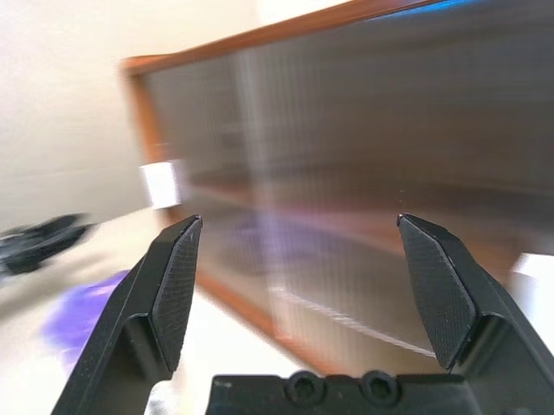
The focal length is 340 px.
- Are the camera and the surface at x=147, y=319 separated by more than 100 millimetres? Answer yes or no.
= No.
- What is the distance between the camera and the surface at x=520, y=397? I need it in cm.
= 6.3
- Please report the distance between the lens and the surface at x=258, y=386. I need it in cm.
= 6.3
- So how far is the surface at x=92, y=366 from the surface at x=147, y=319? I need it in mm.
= 12
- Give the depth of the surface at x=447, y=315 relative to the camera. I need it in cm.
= 7.8
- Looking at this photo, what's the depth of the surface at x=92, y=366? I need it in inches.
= 2.4
